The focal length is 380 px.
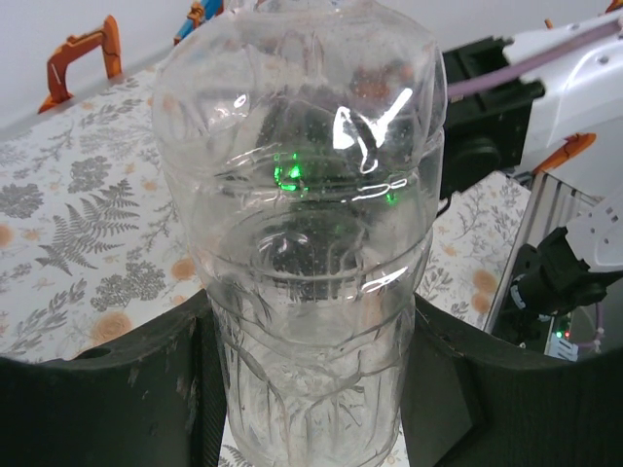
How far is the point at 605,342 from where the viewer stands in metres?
0.552

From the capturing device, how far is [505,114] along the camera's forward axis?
0.219 m

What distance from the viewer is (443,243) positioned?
0.594 m

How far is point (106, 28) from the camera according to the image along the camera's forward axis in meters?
0.626

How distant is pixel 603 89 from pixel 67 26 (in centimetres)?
67.8

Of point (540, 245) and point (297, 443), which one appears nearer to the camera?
point (297, 443)

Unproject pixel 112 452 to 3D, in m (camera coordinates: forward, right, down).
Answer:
(0.061, -0.032, 0.035)

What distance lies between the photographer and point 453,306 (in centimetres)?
53.4

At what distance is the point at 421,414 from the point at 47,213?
544mm

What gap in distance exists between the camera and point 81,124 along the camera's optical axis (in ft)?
1.909

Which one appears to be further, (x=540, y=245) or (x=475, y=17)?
(x=475, y=17)

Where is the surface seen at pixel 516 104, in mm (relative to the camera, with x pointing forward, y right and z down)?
(216, 119, -74)

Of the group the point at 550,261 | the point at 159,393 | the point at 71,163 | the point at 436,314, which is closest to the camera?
the point at 159,393

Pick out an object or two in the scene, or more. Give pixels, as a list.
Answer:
- clear bottle (302, 175)

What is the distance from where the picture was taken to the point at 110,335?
42.4 cm

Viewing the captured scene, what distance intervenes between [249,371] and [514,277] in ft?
1.933

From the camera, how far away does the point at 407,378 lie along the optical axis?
0.106 metres

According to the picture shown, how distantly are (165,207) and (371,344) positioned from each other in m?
0.503
